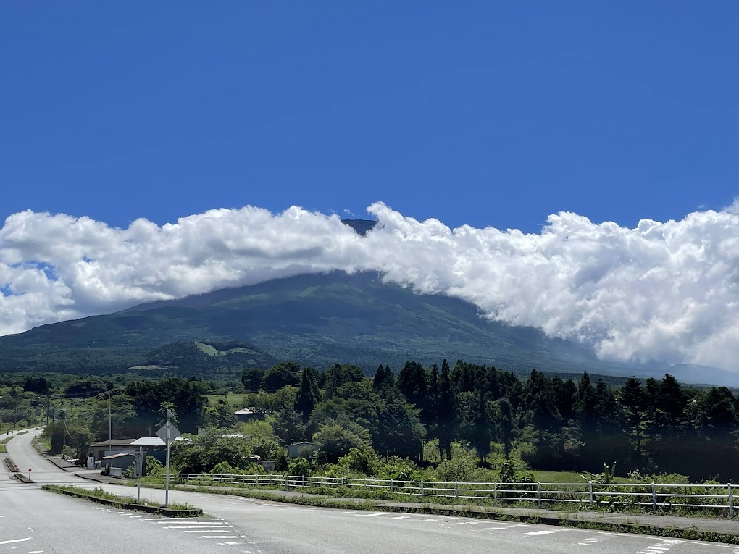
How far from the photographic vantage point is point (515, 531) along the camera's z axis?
14688 mm

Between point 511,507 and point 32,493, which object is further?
point 32,493

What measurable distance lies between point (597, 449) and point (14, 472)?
2538 inches

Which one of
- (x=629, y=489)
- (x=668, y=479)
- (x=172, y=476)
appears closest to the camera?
(x=629, y=489)

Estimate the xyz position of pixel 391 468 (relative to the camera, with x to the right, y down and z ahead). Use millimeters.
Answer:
(1556, 13467, 47688)

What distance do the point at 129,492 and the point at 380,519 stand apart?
24907 mm

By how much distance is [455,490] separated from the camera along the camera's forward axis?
23.0 m

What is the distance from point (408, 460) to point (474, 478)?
27144 millimetres

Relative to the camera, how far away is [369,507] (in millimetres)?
22531

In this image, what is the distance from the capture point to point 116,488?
44.9 meters

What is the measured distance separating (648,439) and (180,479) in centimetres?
5266

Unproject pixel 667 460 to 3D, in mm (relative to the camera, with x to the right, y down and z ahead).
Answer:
(31308, 19325, 71125)

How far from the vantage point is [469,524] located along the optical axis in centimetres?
1655

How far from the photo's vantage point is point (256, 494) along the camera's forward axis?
3144cm

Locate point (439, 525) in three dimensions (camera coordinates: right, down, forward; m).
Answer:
(1.68, 5.97, 16.27)

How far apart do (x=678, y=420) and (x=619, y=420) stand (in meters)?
7.30

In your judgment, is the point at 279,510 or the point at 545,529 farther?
the point at 279,510

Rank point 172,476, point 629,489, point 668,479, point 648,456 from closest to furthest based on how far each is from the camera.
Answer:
point 629,489
point 668,479
point 172,476
point 648,456

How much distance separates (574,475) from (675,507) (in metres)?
60.3

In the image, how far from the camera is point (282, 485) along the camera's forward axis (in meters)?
35.7

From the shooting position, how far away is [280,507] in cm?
2512

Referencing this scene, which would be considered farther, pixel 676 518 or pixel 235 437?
pixel 235 437

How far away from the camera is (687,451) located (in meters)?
70.1
